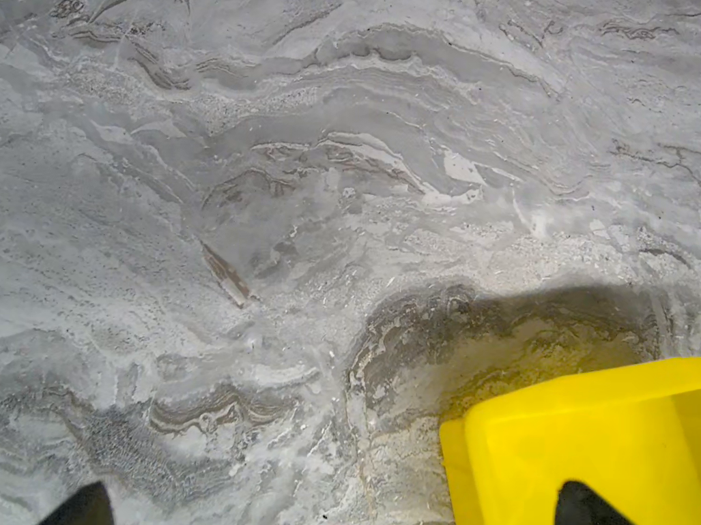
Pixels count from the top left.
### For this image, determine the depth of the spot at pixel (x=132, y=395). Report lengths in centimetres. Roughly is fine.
The camera is separated from the spot at pixel (x=132, y=395) by 27 cm.

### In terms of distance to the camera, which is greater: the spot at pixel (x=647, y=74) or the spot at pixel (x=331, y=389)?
Seen from the camera, of the spot at pixel (x=647, y=74) and the spot at pixel (x=331, y=389) the further one is the spot at pixel (x=647, y=74).

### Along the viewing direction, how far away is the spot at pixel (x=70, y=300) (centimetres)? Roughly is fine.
The spot at pixel (x=70, y=300) has a depth from the camera of 28 cm.

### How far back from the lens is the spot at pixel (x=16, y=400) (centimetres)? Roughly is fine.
The depth of the spot at pixel (x=16, y=400) is 26 cm.

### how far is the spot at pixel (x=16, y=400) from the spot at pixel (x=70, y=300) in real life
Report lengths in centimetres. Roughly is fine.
Going straight from the spot at pixel (x=70, y=300) to the spot at pixel (x=16, y=400) covers 6 cm.

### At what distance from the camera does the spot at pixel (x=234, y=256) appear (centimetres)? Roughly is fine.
Seen from the camera, the spot at pixel (x=234, y=256) lies at a depth of 30 cm.

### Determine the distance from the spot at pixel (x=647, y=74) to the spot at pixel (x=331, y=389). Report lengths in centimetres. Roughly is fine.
As the crow flies, the spot at pixel (x=647, y=74) to the spot at pixel (x=331, y=389) is 36 cm.

